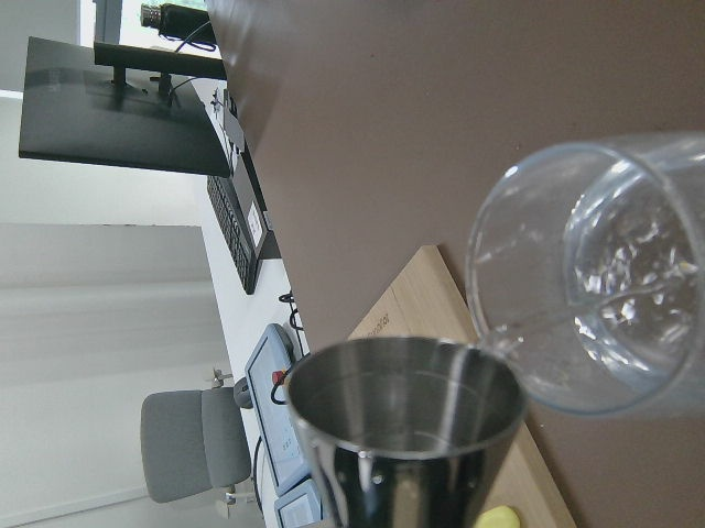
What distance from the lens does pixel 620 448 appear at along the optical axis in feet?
1.025

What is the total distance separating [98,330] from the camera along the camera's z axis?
242.6cm

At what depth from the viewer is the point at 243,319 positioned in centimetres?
126.8

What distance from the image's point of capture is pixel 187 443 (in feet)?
7.044

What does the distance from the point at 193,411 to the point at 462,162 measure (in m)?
2.057

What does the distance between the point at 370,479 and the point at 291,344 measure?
2.731 feet

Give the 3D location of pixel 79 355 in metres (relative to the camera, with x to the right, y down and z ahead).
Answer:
(-1.287, 0.419, 2.411)

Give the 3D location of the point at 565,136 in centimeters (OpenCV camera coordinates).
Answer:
(14.1, -8.7, 34.0)

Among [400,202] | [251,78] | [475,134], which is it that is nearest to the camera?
[475,134]

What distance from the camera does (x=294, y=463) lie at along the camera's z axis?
0.956m

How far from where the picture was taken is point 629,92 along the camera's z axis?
0.988ft

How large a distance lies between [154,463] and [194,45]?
1.646 m

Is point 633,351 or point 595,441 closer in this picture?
point 633,351

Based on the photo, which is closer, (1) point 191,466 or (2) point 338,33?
(2) point 338,33

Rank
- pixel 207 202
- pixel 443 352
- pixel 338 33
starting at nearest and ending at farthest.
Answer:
pixel 443 352, pixel 338 33, pixel 207 202

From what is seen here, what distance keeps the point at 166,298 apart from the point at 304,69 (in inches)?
80.50

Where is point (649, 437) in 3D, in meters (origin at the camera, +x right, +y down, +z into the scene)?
(0.172, 0.099, 0.297)

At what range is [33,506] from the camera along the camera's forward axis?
6.659 feet

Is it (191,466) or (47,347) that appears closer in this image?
(191,466)

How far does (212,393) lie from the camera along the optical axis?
7.261 feet

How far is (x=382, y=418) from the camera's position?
230 millimetres

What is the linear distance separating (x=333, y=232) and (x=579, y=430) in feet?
1.220

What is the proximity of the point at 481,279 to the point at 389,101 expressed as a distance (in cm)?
41.1
